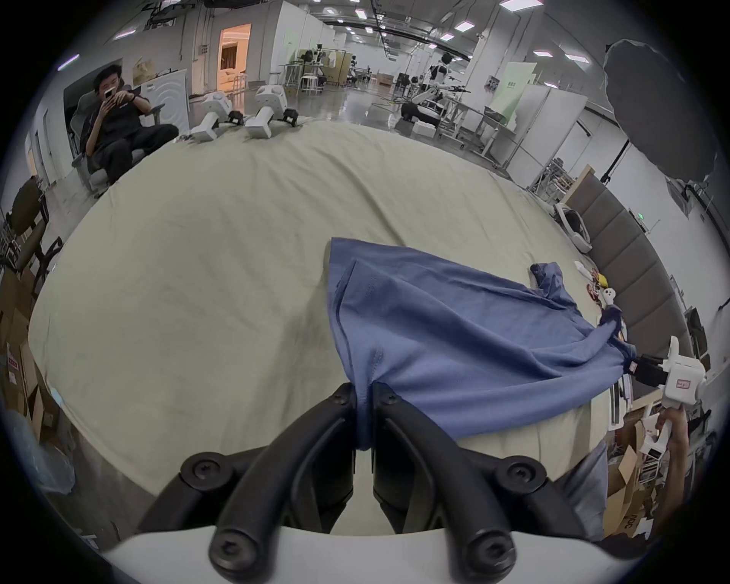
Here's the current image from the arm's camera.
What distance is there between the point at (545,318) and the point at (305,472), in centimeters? 43.0 cm
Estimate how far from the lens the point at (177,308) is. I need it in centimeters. 20.2 cm
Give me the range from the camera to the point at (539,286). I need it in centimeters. 38.0 cm
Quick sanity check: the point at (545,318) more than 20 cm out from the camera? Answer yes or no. yes
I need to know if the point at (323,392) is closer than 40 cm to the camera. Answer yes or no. yes
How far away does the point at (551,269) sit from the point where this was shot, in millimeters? 380 mm
